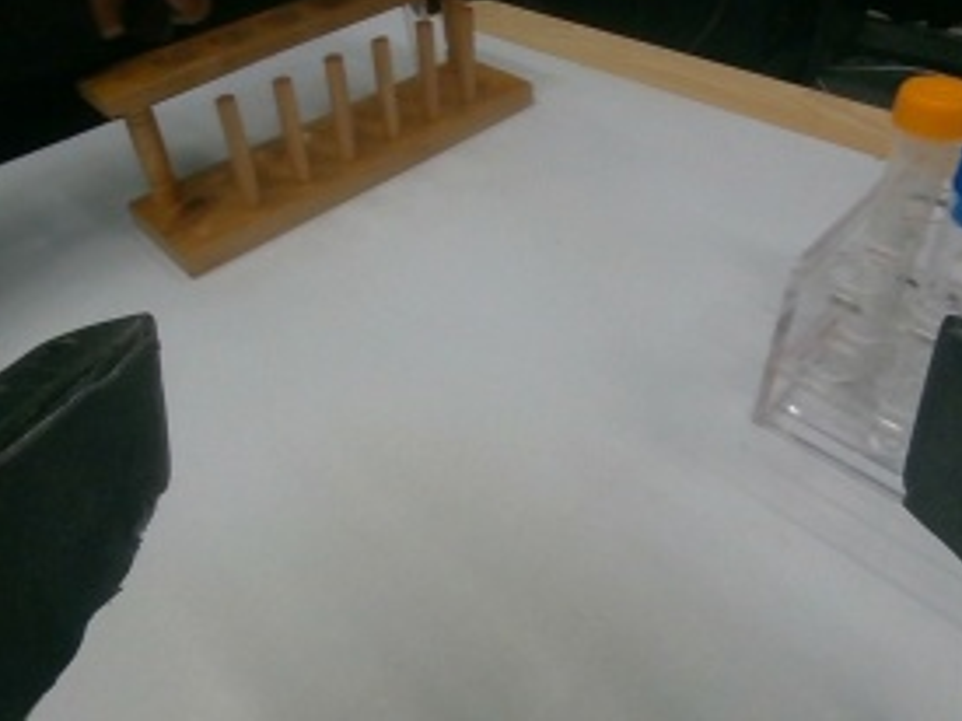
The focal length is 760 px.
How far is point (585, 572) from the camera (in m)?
0.240
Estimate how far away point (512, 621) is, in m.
0.229
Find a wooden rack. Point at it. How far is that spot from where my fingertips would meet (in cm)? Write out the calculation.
Where the fingertips would meet: at (517, 344), depth ≈ 11.2 cm
Wooden rack: at (215, 211), depth ≈ 38.7 cm
Ahead = object depth − fingertip depth = 38.7 − 11.2 = 27.5 cm
Right of the fingertips ≈ -13.2 cm
Down from the fingertips ≈ -5.1 cm
Total distance = √(ahead² + right² + down²) = √(27.5² + (-13.2)² + (-5.1)²) = 30.9 cm
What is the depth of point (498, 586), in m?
0.239
